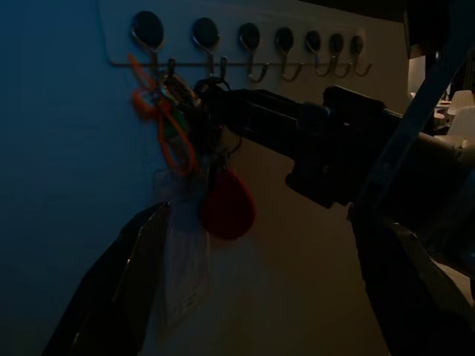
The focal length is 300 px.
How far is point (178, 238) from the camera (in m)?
0.185
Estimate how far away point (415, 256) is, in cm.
7.3
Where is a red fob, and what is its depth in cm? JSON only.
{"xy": [226, 204], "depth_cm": 19.4}
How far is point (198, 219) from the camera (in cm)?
19.4
